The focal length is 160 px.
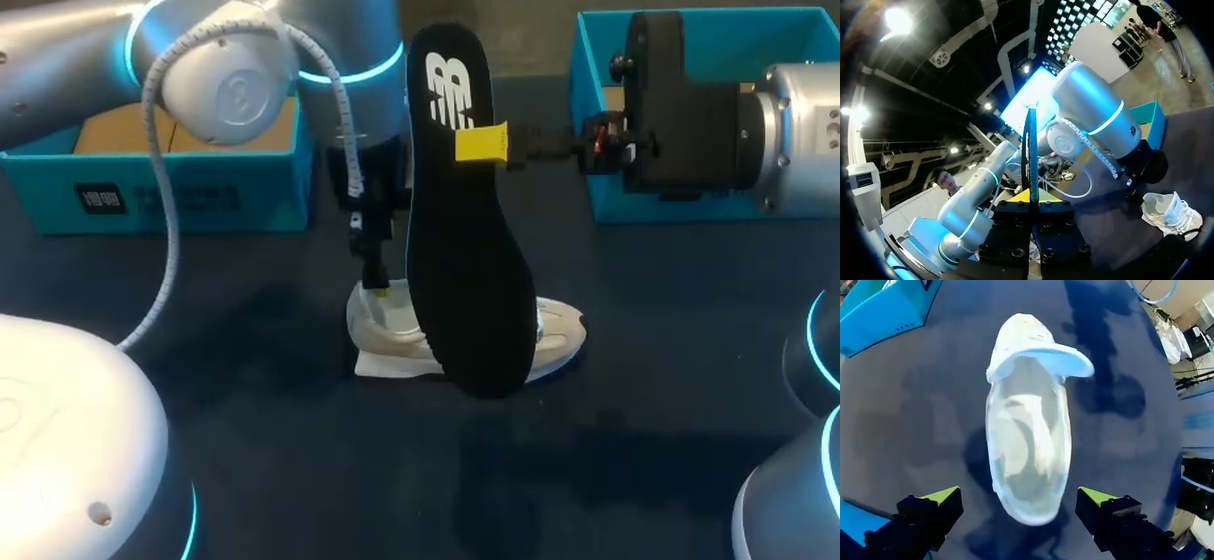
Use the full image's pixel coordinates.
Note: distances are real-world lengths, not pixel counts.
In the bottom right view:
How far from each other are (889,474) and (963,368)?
243 millimetres

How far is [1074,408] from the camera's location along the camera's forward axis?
0.857 feet

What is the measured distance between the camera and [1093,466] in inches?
9.90

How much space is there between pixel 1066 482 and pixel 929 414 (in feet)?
0.83

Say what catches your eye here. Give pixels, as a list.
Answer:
- shoe (1029, 432)

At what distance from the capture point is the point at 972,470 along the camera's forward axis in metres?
0.23

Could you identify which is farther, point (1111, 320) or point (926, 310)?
point (1111, 320)

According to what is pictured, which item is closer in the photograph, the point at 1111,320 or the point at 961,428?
the point at 961,428

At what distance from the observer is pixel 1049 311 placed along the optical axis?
0.29 metres

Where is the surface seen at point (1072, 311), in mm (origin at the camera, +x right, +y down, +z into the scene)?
(104, -246, 294)

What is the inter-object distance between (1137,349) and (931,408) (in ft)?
1.52

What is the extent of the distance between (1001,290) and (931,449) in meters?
0.37

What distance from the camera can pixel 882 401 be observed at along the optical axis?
22.4 cm

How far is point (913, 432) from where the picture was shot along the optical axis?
226 millimetres

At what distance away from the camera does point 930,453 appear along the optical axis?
0.739ft

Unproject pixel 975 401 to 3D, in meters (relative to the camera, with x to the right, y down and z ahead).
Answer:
(-0.081, -0.029, 0.245)

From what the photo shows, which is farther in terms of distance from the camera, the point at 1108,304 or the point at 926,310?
the point at 1108,304

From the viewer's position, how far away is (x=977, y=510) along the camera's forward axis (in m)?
0.22
